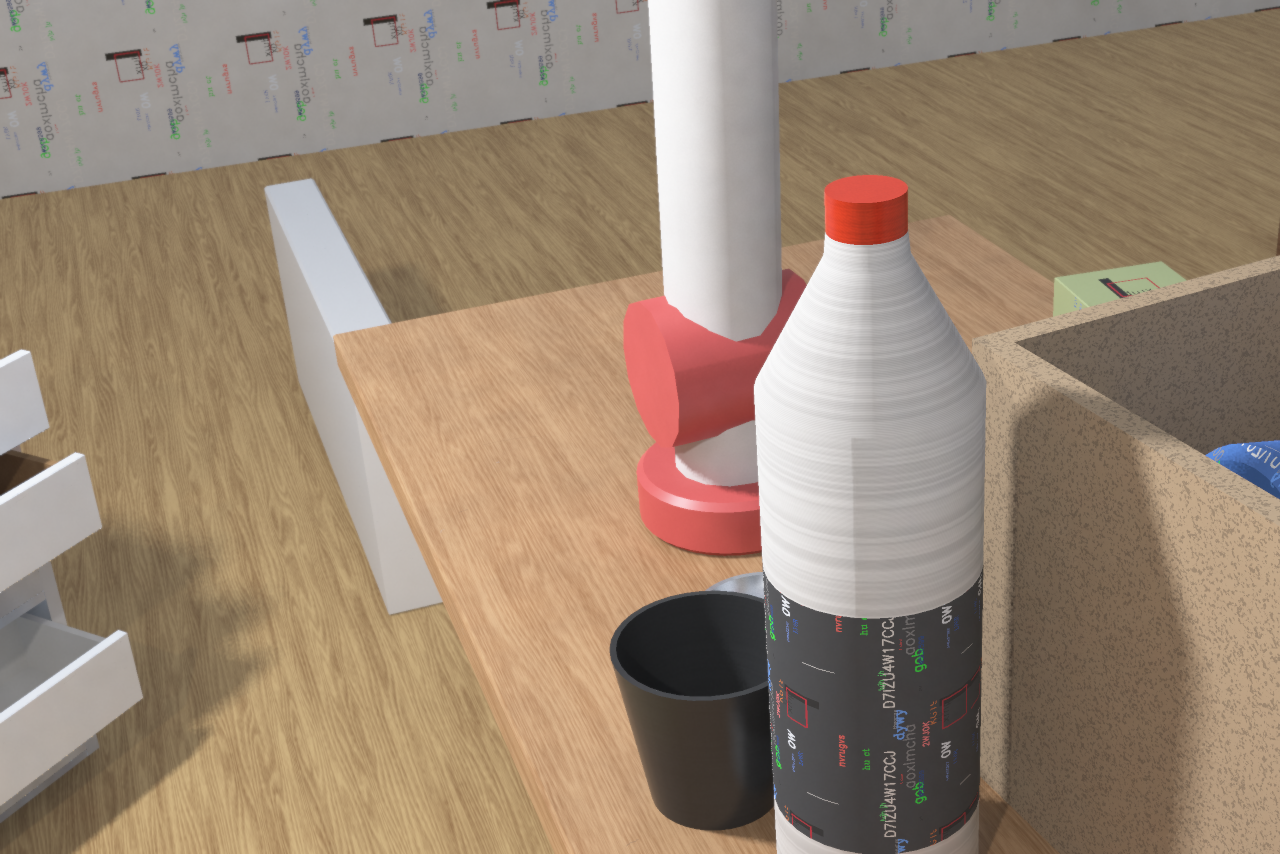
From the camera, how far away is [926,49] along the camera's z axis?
4029 millimetres

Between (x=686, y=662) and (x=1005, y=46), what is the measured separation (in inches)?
137.31

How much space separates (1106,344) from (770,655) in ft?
0.642

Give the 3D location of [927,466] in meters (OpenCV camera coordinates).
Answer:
(0.105, 0.014, 0.642)

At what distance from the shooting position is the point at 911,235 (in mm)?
1440

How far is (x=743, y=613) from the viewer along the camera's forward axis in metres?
0.825

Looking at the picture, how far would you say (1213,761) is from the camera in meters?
0.649

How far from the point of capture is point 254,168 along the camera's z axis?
3.696 meters

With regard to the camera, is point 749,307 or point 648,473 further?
point 648,473

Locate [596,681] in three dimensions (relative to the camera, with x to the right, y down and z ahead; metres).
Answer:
(-0.023, 0.132, 0.912)

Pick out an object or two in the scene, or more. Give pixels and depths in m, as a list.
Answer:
- cup [705,735]: 0.765 m

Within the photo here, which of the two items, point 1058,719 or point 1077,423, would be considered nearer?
point 1077,423

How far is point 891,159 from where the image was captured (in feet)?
11.307

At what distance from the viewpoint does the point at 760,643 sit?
2.704 feet

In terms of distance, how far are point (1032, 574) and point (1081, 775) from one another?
0.087 metres

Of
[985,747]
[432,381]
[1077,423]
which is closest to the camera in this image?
[1077,423]

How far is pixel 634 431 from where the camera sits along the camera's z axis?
1.163 m

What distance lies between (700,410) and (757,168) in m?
0.138
